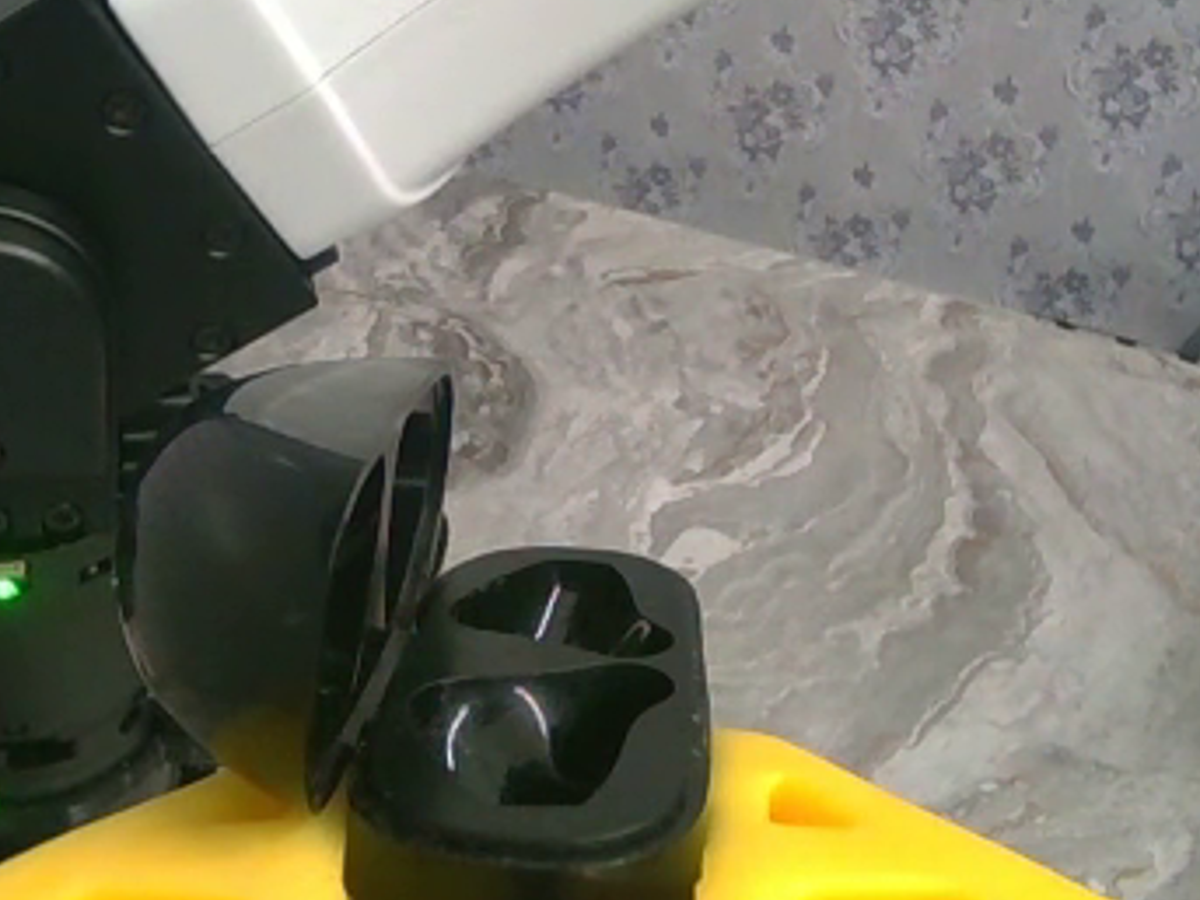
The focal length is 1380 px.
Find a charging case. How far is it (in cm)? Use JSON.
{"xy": [526, 873], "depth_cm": 6.1}
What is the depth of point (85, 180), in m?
0.162
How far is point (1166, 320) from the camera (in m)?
0.709
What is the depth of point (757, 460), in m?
0.555
